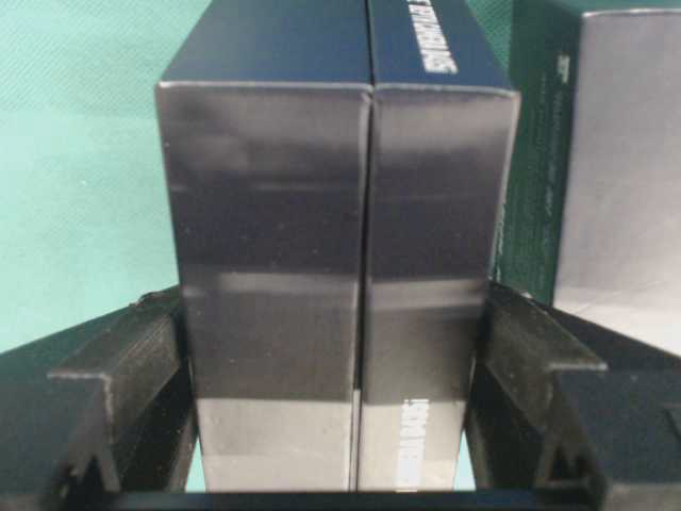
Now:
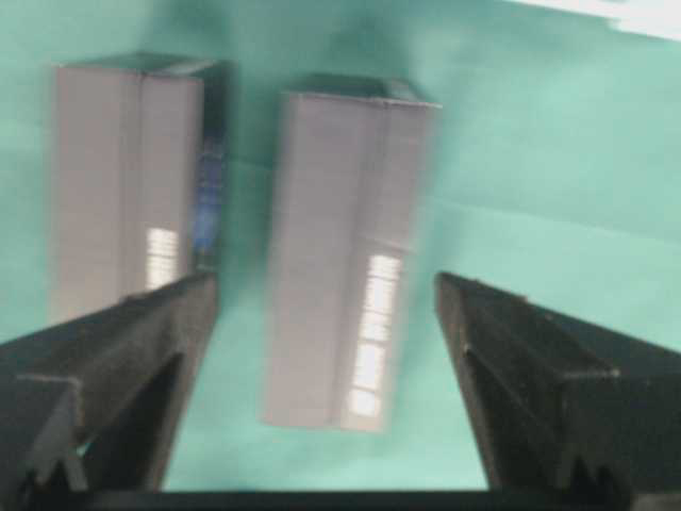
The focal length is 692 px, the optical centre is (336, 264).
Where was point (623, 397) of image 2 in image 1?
on the gripper
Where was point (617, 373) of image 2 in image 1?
on the gripper
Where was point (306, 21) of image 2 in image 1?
out of view
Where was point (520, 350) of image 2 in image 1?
on the gripper
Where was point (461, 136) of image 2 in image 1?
out of view
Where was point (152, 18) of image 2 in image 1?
out of view
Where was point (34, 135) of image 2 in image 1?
[115, 122]
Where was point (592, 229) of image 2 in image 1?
out of view
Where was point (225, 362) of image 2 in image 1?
hidden
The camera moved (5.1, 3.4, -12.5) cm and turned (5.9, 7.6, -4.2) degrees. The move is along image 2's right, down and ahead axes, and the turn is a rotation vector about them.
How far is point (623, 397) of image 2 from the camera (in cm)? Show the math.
Match in image 1: it moves with the camera, so can't triangulate
Depth by eye ≈ 8.6 cm
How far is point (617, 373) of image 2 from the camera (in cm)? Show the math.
Match in image 1: it moves with the camera, so can't triangulate
Depth by eye ≈ 9.2 cm
